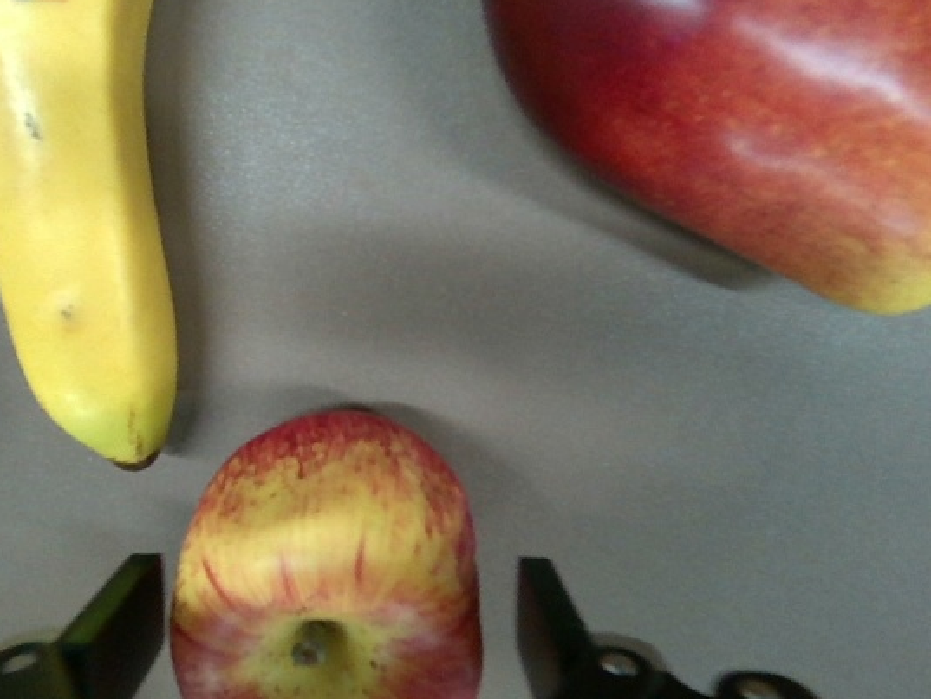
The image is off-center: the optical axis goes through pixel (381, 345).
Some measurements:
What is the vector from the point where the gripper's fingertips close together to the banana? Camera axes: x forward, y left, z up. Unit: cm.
(-2.6, 5.5, 9.6)
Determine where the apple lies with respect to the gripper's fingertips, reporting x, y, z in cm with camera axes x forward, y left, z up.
(-4.4, 0.0, 2.0)
